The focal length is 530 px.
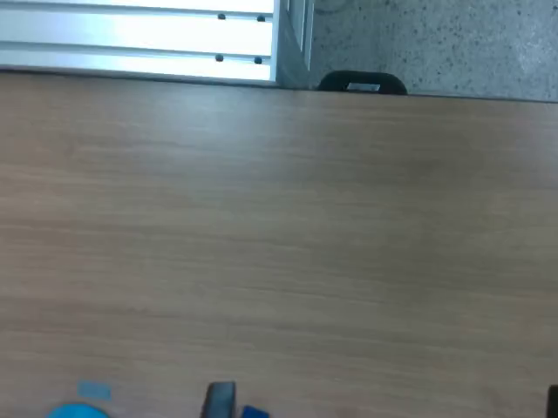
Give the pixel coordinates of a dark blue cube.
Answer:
(254, 411)

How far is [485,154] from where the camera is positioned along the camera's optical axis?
0.457 m

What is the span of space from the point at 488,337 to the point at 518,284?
2.16 inches

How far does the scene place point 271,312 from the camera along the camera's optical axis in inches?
19.59

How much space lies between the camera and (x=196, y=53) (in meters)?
0.422

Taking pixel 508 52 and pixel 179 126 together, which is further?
pixel 508 52

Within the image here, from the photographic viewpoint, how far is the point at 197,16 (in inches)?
16.28

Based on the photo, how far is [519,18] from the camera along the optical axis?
1.182 metres

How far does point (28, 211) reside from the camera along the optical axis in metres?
0.503

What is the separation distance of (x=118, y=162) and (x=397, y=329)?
297 millimetres

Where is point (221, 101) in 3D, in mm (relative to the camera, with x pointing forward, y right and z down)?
(469, -50, -96)

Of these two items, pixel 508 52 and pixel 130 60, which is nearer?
pixel 130 60

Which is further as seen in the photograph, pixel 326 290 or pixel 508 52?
pixel 508 52

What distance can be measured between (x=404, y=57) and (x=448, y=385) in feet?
2.942

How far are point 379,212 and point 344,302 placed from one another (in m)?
0.089

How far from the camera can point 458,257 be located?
1.553 feet

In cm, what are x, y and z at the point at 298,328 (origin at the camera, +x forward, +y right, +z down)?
(49.8, 1.9, 11.0)

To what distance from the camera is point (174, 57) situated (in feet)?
1.396
